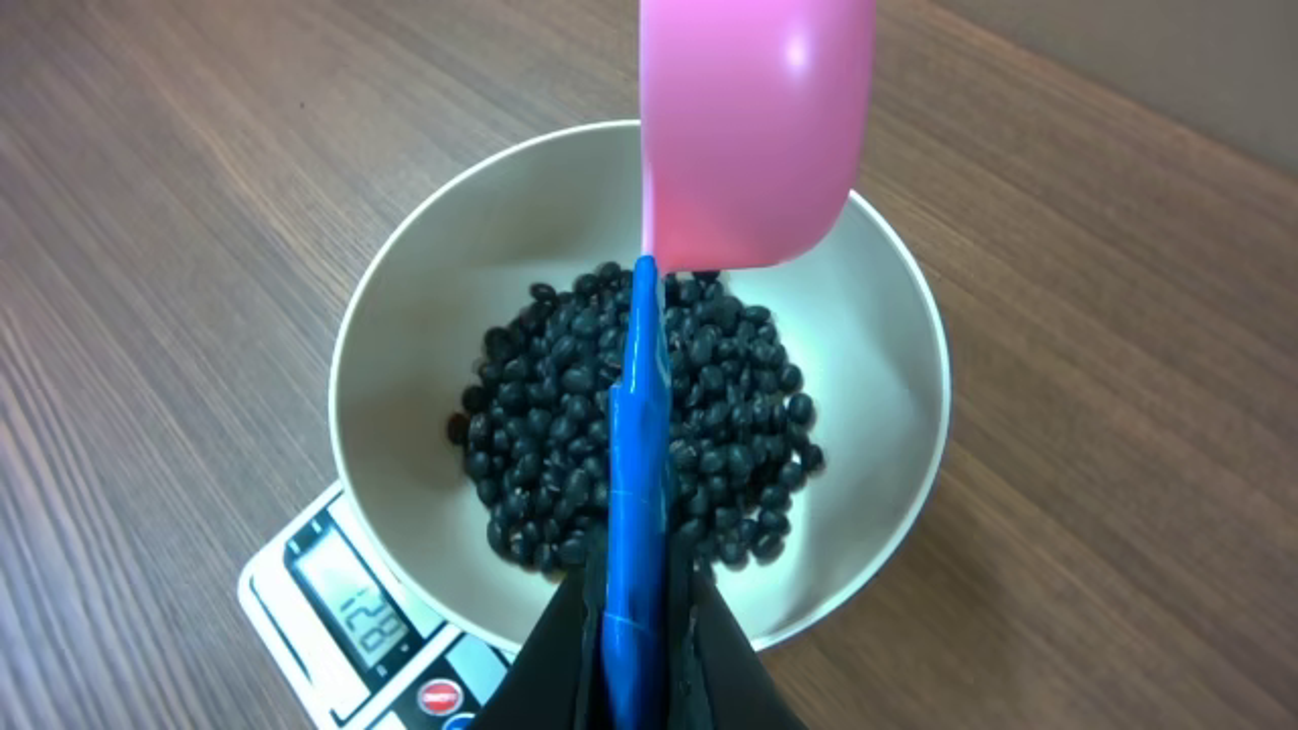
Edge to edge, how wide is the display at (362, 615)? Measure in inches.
Approx. 0.8 inches
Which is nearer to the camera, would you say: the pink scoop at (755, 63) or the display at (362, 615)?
The pink scoop
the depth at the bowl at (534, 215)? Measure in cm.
Approx. 23.5 centimetres
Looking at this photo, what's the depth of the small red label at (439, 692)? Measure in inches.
Approx. 8.6 inches
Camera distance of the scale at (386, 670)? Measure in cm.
Approx. 22.4 centimetres
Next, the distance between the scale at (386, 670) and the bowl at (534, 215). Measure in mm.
Approx. 165 millimetres
